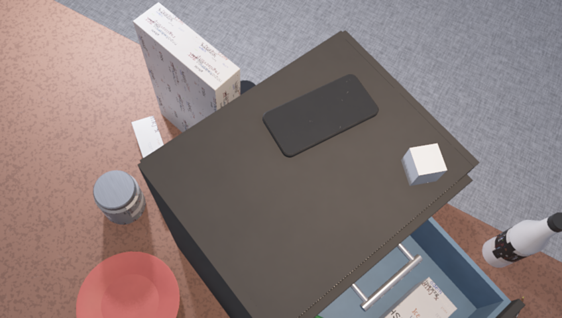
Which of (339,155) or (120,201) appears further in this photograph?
(120,201)

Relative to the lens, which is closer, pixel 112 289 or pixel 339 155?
pixel 339 155

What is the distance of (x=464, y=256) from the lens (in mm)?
772

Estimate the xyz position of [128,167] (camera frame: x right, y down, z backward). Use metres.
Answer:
(-0.323, 0.019, -1.050)

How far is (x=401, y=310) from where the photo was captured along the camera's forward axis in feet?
2.472

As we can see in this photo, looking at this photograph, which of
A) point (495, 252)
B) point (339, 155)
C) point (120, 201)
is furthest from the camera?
point (495, 252)

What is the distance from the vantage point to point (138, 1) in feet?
6.854

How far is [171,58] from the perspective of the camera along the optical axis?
81.7cm

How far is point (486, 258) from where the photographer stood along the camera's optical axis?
1016 millimetres

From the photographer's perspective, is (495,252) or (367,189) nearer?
(367,189)

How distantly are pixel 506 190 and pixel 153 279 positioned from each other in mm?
1416

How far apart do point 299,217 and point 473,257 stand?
1.901 ft

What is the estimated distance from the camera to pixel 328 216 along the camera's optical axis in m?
0.605

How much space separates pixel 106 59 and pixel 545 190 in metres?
1.606

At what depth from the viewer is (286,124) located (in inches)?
25.33

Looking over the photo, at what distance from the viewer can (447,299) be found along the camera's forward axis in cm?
76.5

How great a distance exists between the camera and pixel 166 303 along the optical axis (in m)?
0.934

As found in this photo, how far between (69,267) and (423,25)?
1751 mm

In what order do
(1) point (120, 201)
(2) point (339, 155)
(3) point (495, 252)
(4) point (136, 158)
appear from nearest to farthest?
1. (2) point (339, 155)
2. (1) point (120, 201)
3. (3) point (495, 252)
4. (4) point (136, 158)

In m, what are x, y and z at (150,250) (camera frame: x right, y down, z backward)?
(-0.258, 0.182, -0.983)

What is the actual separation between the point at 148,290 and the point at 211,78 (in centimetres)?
43.6

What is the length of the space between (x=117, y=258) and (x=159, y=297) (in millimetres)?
111

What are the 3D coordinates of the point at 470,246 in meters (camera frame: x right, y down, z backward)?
(0.393, 0.181, -1.033)
